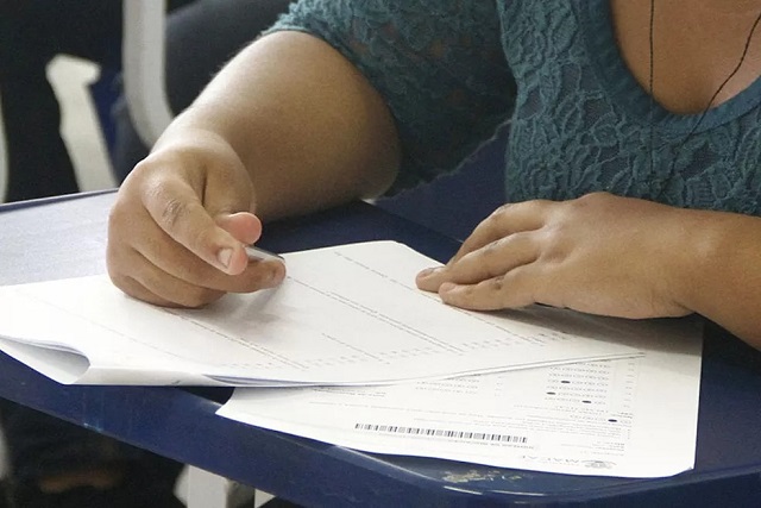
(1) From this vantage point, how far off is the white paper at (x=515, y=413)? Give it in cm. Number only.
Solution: 89.8
